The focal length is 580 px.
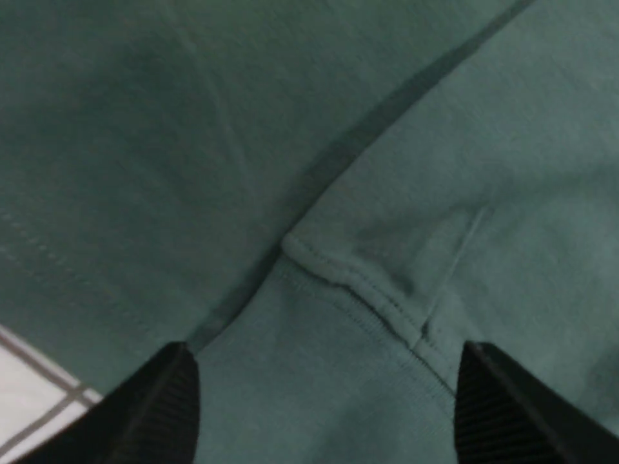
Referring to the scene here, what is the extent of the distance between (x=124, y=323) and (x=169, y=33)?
6.6 cm

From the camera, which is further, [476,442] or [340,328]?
[340,328]

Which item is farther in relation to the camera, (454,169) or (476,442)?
(454,169)

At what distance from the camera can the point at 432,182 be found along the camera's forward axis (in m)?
0.13

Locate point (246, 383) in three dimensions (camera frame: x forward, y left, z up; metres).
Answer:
(0.145, 0.016, -0.038)

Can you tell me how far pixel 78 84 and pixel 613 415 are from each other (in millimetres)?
158

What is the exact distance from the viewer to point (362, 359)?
14.3 centimetres

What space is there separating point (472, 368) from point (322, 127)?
5.8cm

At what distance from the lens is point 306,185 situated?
0.13m

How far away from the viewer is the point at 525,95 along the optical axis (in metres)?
0.13

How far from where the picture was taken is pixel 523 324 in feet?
0.48

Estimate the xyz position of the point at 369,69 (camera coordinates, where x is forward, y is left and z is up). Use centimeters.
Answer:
(12.3, -1.3, 3.4)

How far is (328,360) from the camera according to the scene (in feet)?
0.47

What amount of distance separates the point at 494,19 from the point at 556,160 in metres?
0.04

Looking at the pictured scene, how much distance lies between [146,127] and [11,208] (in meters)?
0.03

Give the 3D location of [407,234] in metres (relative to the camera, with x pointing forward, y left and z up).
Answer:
(0.137, -0.023, -0.001)

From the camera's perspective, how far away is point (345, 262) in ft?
0.45

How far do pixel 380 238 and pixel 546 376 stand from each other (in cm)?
6.1

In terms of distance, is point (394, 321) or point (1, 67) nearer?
point (1, 67)

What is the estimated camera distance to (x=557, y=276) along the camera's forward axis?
14.3 centimetres

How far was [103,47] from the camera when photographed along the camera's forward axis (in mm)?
118
